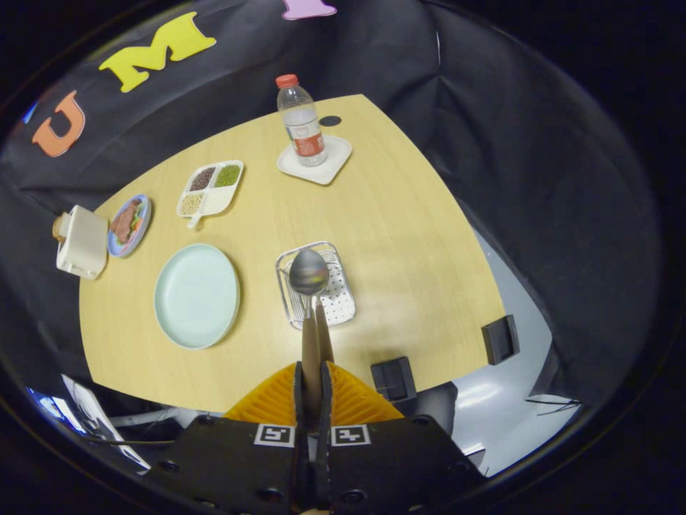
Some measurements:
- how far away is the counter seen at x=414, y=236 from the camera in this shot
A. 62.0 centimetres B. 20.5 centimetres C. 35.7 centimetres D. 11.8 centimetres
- C
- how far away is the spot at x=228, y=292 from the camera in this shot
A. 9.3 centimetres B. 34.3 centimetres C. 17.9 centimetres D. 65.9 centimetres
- B
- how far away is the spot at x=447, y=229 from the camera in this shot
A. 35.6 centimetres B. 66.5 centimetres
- A
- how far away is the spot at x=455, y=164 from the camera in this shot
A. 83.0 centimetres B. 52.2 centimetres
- A
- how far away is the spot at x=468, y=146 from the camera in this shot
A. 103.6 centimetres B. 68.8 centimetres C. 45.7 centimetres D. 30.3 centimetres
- B
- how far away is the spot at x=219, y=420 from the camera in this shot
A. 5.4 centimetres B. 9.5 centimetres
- A
